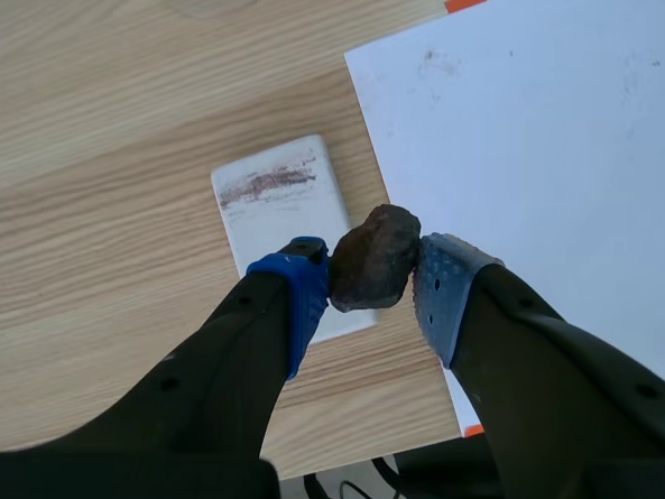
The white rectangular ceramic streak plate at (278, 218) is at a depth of twenty-two centimetres.
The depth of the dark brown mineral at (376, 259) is thirteen centimetres.
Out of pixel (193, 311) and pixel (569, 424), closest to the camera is pixel (569, 424).
